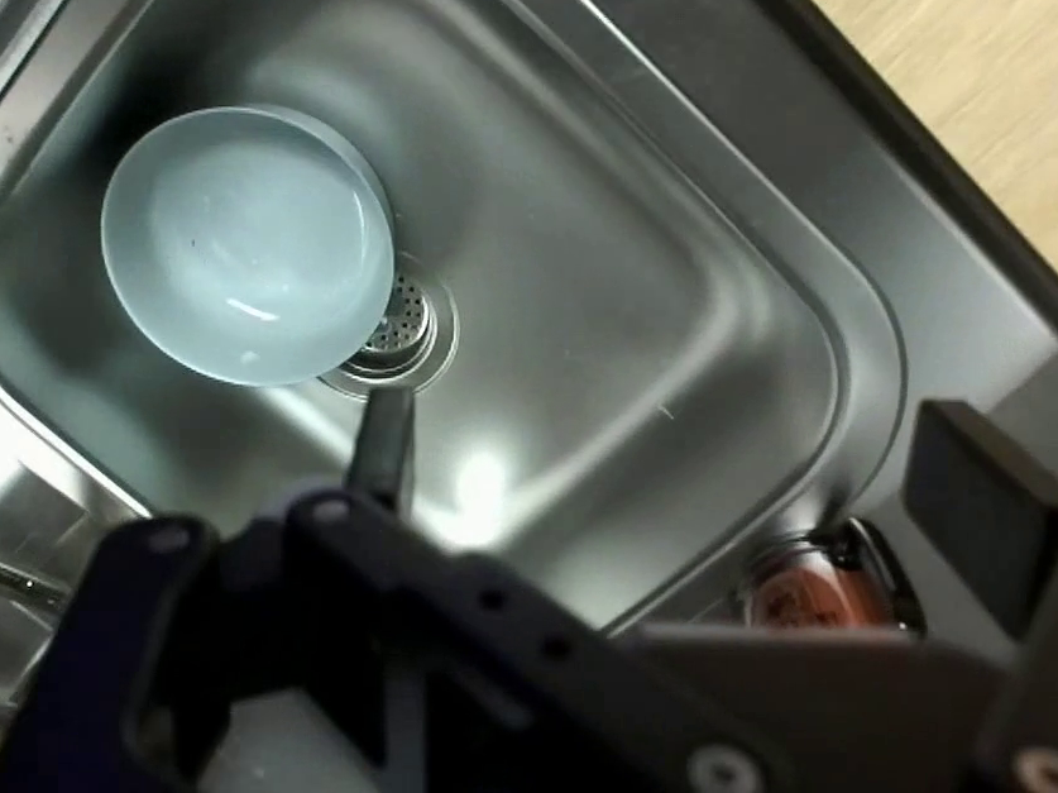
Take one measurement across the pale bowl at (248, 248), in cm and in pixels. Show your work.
Physical span ≈ 17.7 cm
Edges: (105, 267), (392, 226)
Apparent span = sqrt((392 - 105)^2 + (267 - 226)^2) = 290 px
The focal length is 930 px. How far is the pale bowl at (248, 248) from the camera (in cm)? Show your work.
Distance = focal length * physical span / apparent span = 930 * 17.7 / 290 = 56.8 cm
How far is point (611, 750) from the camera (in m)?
0.071
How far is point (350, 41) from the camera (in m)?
0.571
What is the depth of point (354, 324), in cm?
60.2
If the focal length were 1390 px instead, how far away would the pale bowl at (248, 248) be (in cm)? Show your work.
Distance = focal length * physical span / apparent span = 1390 * 17.7 / 290 = 84.8 cm
